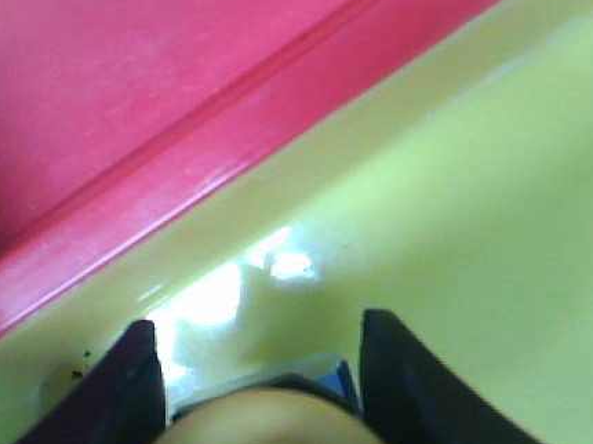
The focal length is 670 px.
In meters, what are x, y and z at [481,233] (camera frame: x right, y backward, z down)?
(0.043, -0.160, 0.003)

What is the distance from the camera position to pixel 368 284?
16.3cm

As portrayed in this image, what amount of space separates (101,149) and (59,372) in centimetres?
5.4

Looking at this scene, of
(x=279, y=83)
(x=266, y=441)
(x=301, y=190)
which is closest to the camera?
(x=266, y=441)

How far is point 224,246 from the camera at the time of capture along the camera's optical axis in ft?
0.527

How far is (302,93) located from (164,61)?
49 mm

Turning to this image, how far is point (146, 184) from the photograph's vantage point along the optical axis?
0.137 m

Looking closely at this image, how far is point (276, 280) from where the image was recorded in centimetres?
16.4

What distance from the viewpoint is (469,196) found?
0.524ft

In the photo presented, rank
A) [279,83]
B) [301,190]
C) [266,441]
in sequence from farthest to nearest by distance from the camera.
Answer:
[301,190], [279,83], [266,441]

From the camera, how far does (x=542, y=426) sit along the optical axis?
0.525ft

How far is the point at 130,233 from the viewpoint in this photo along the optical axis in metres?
0.137

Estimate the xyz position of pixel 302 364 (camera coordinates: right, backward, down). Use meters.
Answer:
(0.001, -0.164, 0.034)

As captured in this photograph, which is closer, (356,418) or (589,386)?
(356,418)

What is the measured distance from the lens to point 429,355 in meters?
0.099

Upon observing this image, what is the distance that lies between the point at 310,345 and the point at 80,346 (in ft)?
0.178

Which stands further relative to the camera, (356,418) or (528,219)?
(528,219)

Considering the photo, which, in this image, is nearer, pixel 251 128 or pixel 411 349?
pixel 411 349

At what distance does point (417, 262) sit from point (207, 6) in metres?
0.081

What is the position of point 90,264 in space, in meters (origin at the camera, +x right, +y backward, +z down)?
(-0.043, -0.138, 0.009)

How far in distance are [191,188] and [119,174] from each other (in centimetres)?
1.7

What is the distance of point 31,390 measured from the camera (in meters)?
0.154
